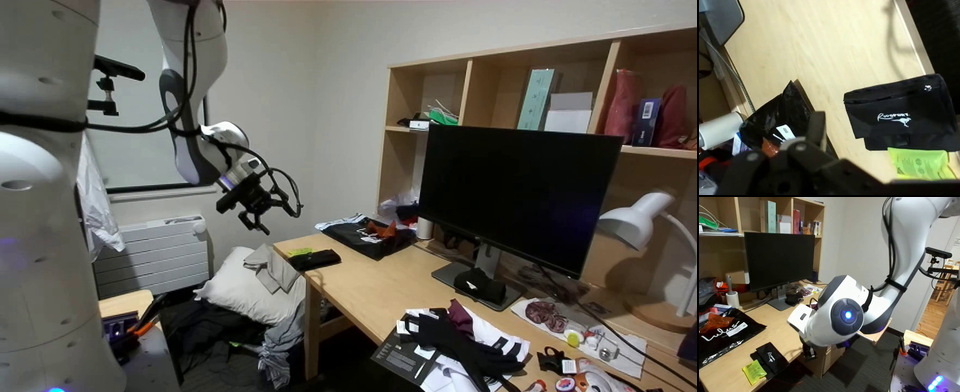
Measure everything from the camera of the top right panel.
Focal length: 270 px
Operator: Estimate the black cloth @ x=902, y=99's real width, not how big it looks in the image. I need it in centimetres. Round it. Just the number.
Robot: 10
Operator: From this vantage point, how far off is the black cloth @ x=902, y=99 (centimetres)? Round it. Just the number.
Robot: 36
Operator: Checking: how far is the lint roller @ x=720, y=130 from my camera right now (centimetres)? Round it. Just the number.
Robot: 69
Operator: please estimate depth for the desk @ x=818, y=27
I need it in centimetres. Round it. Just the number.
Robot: 46
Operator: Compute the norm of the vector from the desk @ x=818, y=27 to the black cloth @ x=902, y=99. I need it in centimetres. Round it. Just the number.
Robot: 20
